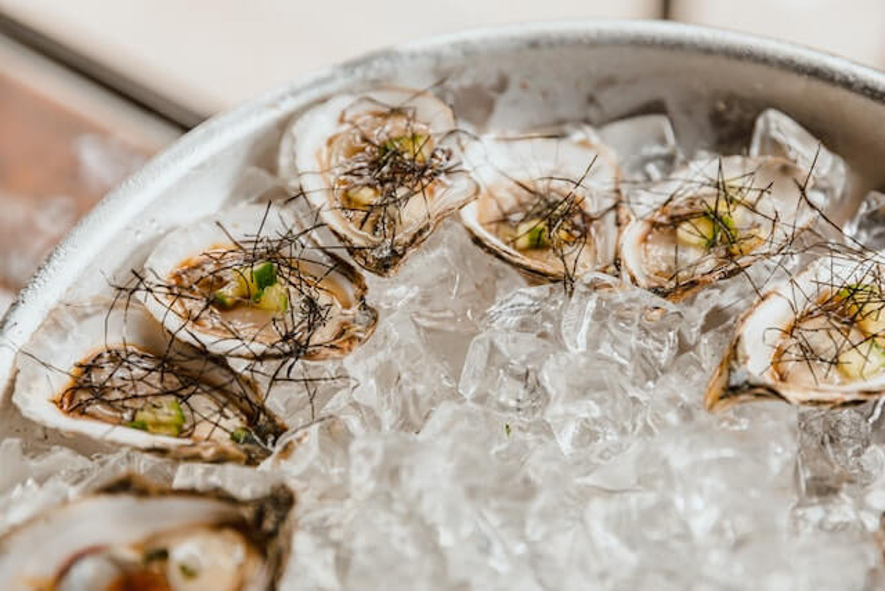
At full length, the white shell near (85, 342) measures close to 0.079 m.
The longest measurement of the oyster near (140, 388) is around 0.080 m.
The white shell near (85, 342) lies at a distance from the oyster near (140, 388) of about 0.021 m.
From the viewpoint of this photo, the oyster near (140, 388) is 0.409 m away.
